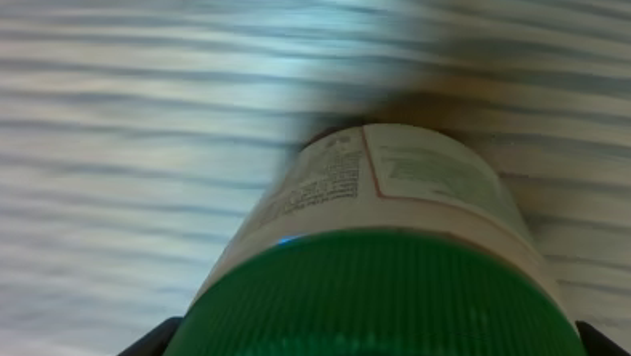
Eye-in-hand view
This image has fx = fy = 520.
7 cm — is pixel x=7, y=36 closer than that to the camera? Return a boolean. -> false
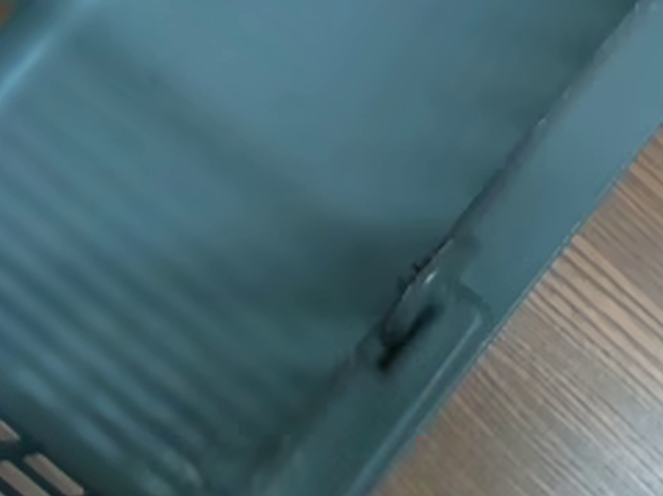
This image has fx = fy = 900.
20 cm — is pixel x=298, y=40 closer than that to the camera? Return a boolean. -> false
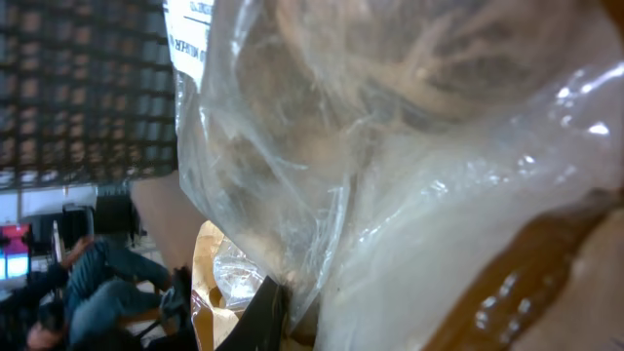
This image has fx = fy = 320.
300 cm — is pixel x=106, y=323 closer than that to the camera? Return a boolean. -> true
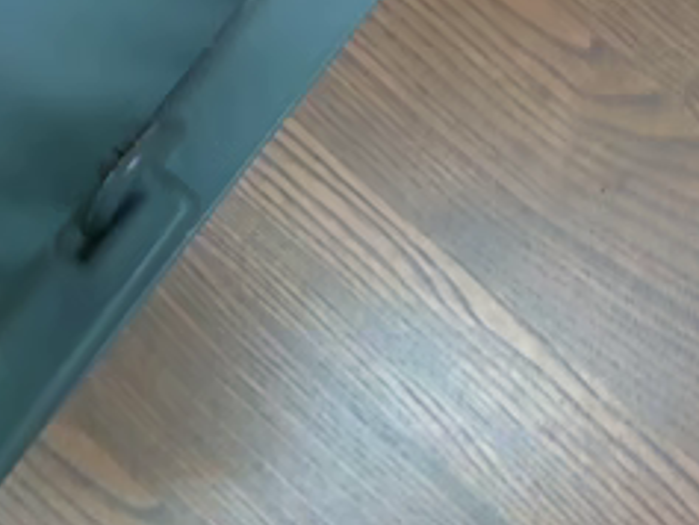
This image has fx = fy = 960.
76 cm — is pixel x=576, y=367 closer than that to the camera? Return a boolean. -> true
